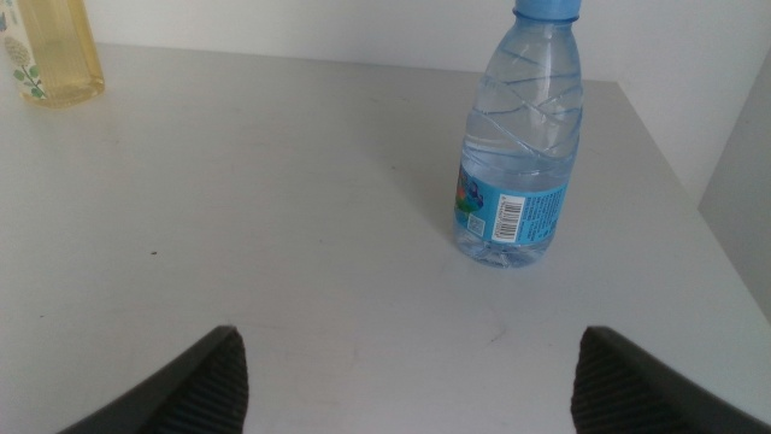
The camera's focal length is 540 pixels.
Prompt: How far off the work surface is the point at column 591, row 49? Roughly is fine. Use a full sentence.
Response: Relative to the work surface, the height of the point at column 591, row 49 is 4 cm.

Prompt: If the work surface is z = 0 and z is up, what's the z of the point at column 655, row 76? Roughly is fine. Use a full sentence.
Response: Relative to the work surface, the height of the point at column 655, row 76 is 2 cm.

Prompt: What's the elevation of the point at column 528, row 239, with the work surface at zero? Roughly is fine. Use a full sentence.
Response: Relative to the work surface, the height of the point at column 528, row 239 is 3 cm.

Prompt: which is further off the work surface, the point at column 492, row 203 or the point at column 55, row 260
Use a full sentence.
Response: The one that's higher is the point at column 492, row 203.

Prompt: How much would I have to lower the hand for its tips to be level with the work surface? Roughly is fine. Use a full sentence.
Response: To bring its tips level with the work surface, the hand must descend 13 cm.

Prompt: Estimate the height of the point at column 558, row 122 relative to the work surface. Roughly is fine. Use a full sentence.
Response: Relative to the work surface, the height of the point at column 558, row 122 is 10 cm.

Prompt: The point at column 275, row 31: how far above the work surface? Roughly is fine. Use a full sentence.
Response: Measured up from the work surface, the point at column 275, row 31 is at 3 cm.

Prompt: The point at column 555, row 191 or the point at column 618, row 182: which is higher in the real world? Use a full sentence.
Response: The one that's higher is the point at column 555, row 191.

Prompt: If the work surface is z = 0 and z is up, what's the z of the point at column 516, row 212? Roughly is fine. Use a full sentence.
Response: Measured up from the work surface, the point at column 516, row 212 is at 5 cm.

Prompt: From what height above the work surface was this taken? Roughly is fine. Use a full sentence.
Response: The camera is 22 cm above the work surface.

